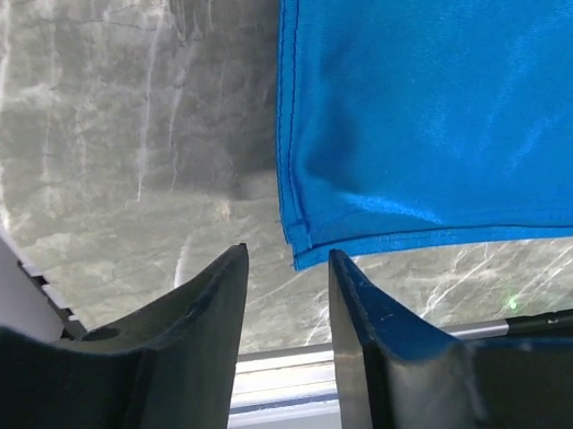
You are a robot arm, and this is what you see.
**Question:** How far from the camera would you say pixel <550, 82> is? Give it in millimeters.
**Answer:** 141mm

**Question:** How far from the camera would you say pixel <225, 355> is? Give it in millimeters.
**Answer:** 111mm

**Question:** How far from the camera would you say pixel <373, 257> is? Give it in millimeters.
**Answer:** 203mm

**Question:** How far from the camera would you say pixel <29, 94> is? Give it in millimeters.
**Answer:** 132mm

**Question:** How far from the camera would you say pixel <279, 88> is? Give it in millimeters.
**Answer:** 131mm

**Question:** How far from the camera would you say pixel <59, 322> is? Give it in millimeters.
**Answer:** 224mm

**Question:** What depth would a depth sensor at the camera report for pixel <417, 87>? Give it in millimeters.
**Answer:** 138mm

